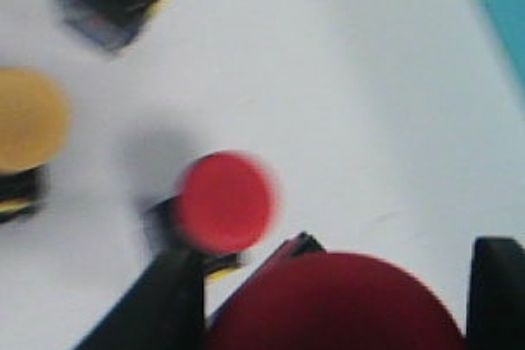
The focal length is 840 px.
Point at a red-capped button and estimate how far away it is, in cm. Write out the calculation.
Position in the image: (223, 207)
Endpoints: (187, 239), (259, 167)
Size in the image = √((259 - 187)² + (239 - 167)²) = 102 px
Real size ≈ 3.9 cm
Depth = focal length · real size / size in the image = 840 · 3.9 / 102 = 32.1 cm
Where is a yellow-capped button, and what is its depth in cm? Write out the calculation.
Position in the image: (11, 112)
Endpoints: (10, 68), (10, 173)
Size in the image = 173 - 68 = 105 px
Real size ≈ 3.8 cm
Depth = focal length · real size / size in the image = 840 · 3.8 / 105 = 30.4 cm
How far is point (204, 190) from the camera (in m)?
0.315
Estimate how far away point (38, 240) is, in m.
0.356
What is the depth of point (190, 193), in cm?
31.2
